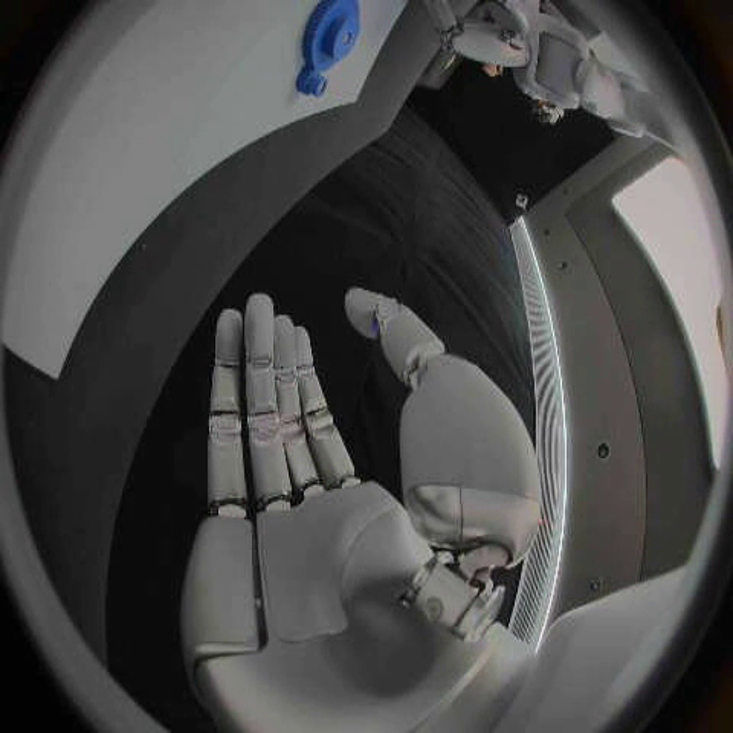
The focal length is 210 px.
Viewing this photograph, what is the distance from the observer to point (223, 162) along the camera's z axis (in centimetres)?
10.9
